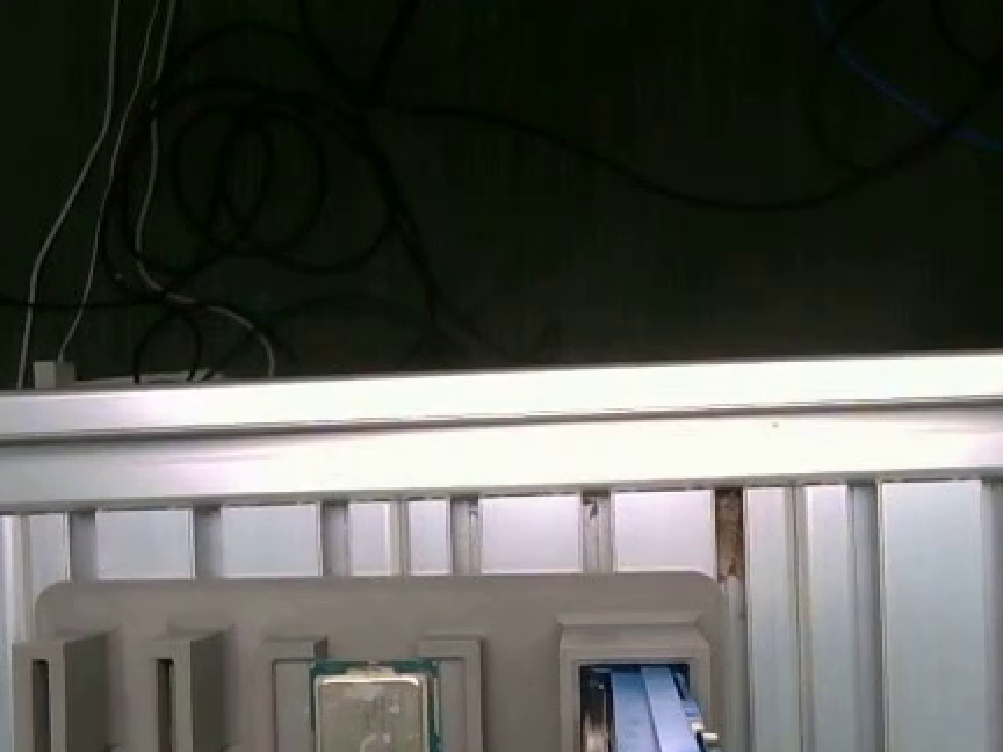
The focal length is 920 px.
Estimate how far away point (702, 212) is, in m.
1.099
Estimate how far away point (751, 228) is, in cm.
109.8
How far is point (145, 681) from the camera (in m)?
0.258
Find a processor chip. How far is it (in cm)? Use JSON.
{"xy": [372, 706], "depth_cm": 25.8}
